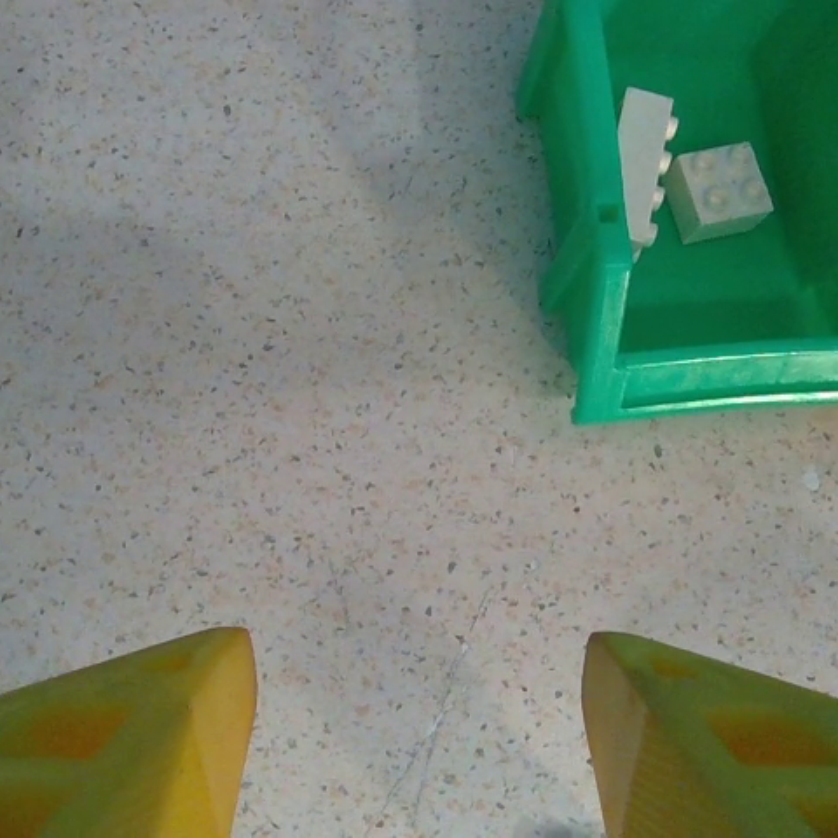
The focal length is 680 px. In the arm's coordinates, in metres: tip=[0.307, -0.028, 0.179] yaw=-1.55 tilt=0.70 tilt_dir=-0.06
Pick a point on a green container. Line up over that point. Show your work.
Green container: at (814, 306)
Spot straight below the gripper: (391, 608)
Gap right in the picture ≈ 0.171 m
Gap up in the picture ≈ 0.119 m
Picture right, in the arm's axes = (cos(yaw), sin(yaw)) = (cos(-1.55), sin(-1.55)) = (0.021, -1.000)
Picture up, in the arm's axes = (-sin(yaw), cos(yaw)) = (1.000, 0.021)
Move = gap right × picture right + gap up × picture up = 0.171 × (0.021, -1.000) + 0.119 × (1.000, 0.021) = (0.123, -0.169) m
Target = tip + move = (0.307, -0.028) + (0.123, -0.169) = (0.430, -0.197) m
Distance to move = √(0.123² + (-0.169)²) = 0.209 m
Lined up before the move (within 0.02 m)? 0.209 ≥ 0.02, so no
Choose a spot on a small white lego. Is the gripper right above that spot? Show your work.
Small white lego: at (716, 191)
Spot straight below the gripper: (391, 608)
Gap right in the picture ≈ 0.128 m
Gap up in the picture ≈ 0.163 m
Picture right, in the arm's axes = (cos(yaw), sin(yaw)) = (cos(-1.55), sin(-1.55)) = (0.021, -1.000)
Picture up, in the arm's axes = (-sin(yaw), cos(yaw)) = (1.000, 0.021)
Move = gap right × picture right + gap up × picture up = 0.128 × (0.021, -1.000) + 0.163 × (1.000, 0.021) = (0.166, -0.125) m
Target = tip + move = (0.307, -0.028) + (0.166, -0.125) = (0.473, -0.153) m
Distance to move = √(0.166² + (-0.125)²) = 0.208 m
Lined up (within 0.02 m)? 0.208 ≥ 0.02, so no
